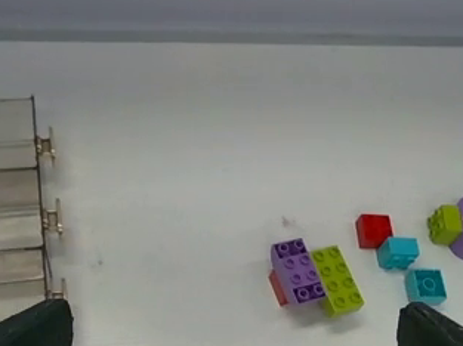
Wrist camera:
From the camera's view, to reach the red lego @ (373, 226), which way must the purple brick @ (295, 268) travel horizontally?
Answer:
right
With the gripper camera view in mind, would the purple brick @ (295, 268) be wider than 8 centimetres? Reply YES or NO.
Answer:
NO
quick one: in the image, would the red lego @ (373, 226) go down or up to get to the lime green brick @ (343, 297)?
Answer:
down
